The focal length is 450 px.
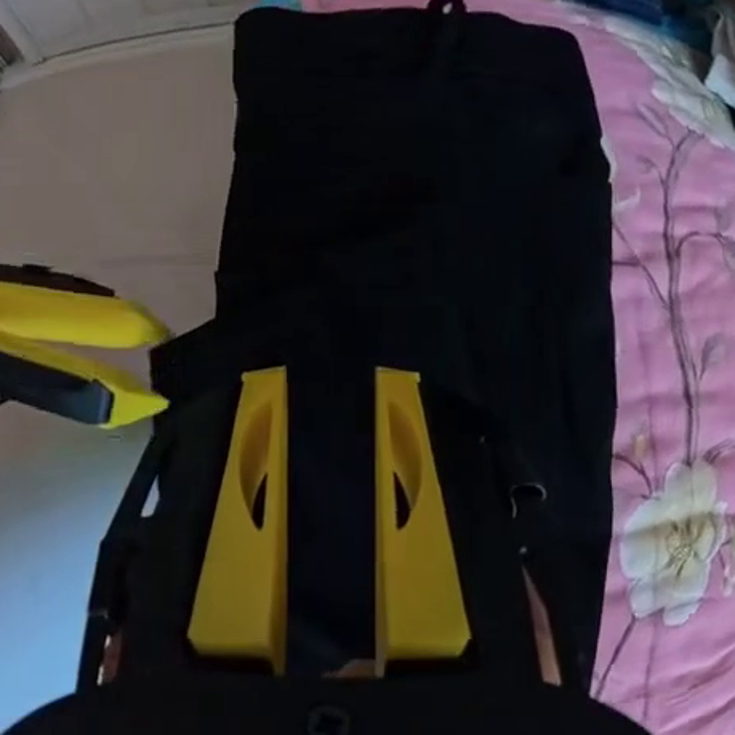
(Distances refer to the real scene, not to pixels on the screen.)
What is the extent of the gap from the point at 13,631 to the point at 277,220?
1.007 ft

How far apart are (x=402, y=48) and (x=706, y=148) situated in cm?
29.5

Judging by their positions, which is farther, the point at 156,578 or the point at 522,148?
the point at 522,148

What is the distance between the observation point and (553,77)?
0.23m

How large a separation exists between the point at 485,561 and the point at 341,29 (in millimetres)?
304

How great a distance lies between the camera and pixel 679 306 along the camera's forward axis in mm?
276

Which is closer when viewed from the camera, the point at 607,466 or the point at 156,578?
the point at 156,578

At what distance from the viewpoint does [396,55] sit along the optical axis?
0.769 ft

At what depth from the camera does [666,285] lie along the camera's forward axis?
0.28 m

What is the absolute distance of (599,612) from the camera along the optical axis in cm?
24.1

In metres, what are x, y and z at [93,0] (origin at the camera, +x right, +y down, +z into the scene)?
(-0.684, -0.952, 0.785)

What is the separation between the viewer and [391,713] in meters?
0.04

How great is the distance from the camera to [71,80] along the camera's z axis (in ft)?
3.10

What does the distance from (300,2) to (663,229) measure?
14.43 inches

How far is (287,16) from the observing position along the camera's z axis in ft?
0.82

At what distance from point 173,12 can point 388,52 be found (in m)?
1.14

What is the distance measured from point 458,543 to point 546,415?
176 millimetres

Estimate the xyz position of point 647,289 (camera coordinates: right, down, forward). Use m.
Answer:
(0.196, -0.054, 0.278)

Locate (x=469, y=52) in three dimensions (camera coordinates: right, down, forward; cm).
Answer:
(6.4, -18.6, 22.6)

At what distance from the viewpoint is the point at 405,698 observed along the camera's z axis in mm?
46
